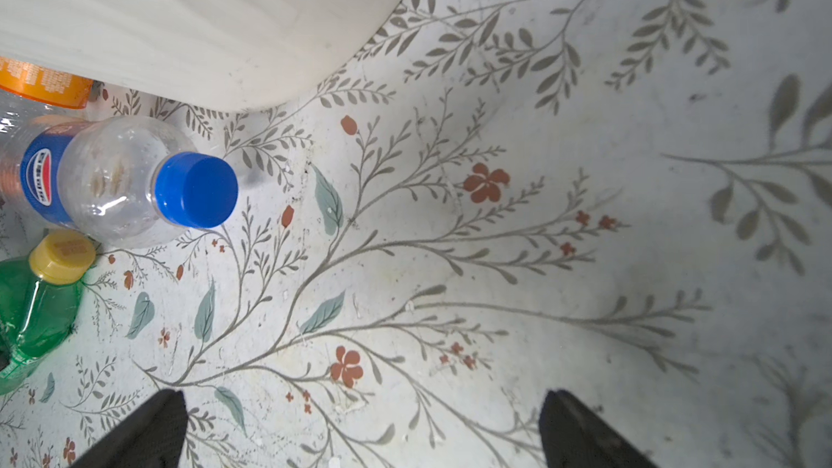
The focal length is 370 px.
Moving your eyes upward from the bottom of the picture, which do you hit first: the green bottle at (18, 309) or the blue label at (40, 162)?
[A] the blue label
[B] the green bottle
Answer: B
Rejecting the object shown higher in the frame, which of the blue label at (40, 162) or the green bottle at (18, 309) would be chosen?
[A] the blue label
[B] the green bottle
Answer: B
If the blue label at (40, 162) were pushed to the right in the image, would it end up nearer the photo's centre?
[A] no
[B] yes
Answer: B
